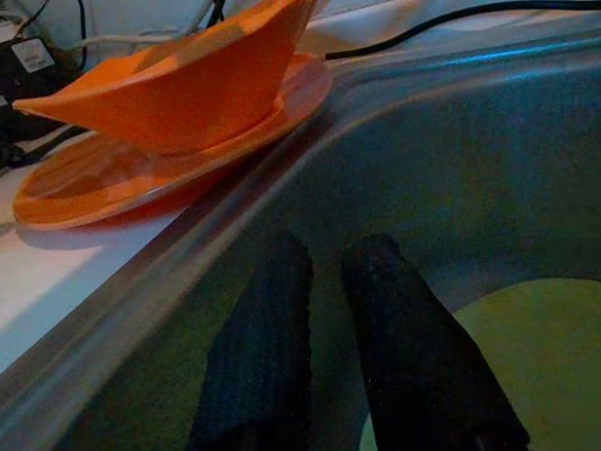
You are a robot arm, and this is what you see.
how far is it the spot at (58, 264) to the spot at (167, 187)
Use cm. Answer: About 6.7 cm, straight-line.
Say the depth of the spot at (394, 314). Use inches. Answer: About 2.8 in.
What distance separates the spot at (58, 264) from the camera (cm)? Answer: 18.7 cm.
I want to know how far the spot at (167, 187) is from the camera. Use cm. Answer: The spot at (167, 187) sits about 17.8 cm away.
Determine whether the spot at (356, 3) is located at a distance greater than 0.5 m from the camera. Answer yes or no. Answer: No
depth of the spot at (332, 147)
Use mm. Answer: About 225 mm from the camera.
